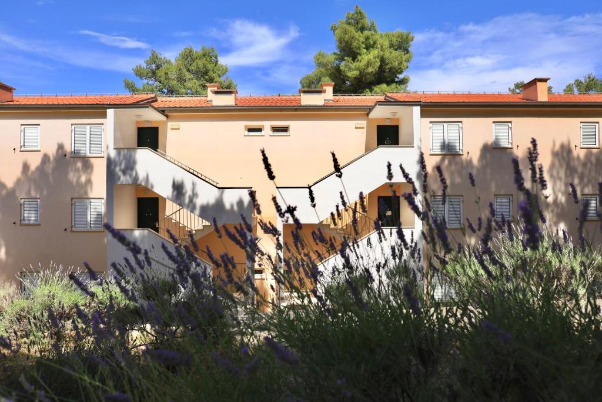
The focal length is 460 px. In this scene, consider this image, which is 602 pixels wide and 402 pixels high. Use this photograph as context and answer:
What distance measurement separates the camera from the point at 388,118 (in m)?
18.6

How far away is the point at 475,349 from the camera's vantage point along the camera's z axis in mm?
2543

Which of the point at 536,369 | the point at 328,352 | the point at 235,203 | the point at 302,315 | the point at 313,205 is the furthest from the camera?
the point at 235,203

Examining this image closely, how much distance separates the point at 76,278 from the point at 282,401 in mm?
2335

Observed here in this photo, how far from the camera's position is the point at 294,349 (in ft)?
11.4

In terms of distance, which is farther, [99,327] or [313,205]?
[313,205]

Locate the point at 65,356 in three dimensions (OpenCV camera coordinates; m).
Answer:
(-2.09, 1.38, 4.12)

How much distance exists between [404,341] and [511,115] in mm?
16871

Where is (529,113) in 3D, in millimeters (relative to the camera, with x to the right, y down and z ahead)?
(8687, -3301, 17578)

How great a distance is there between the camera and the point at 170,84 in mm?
33781

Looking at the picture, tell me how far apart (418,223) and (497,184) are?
405 cm

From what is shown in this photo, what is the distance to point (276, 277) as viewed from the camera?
13.0ft

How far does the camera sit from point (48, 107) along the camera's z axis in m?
17.8

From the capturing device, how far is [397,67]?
30172mm

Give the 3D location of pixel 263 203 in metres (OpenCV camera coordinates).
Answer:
(-1.50, 0.12, 18.30)

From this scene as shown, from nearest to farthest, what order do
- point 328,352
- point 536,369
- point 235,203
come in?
point 536,369
point 328,352
point 235,203

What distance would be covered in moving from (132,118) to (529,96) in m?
16.4

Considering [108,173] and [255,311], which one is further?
[108,173]

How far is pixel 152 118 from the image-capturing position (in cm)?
1823

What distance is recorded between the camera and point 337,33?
3067 centimetres

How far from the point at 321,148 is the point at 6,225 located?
1264 cm

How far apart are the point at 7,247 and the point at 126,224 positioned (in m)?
4.86

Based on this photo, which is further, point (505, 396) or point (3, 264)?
point (3, 264)
